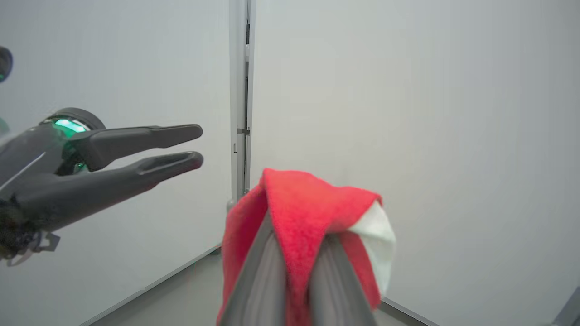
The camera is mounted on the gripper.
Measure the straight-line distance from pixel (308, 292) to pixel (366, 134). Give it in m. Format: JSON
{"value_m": 0.594}

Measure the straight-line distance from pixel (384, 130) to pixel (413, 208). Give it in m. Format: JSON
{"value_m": 0.218}

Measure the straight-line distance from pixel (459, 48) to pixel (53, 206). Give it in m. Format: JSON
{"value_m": 0.649}

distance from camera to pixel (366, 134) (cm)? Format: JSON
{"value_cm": 61.0}

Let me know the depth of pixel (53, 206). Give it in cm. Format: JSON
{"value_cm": 11.3}

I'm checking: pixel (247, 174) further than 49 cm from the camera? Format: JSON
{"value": true}

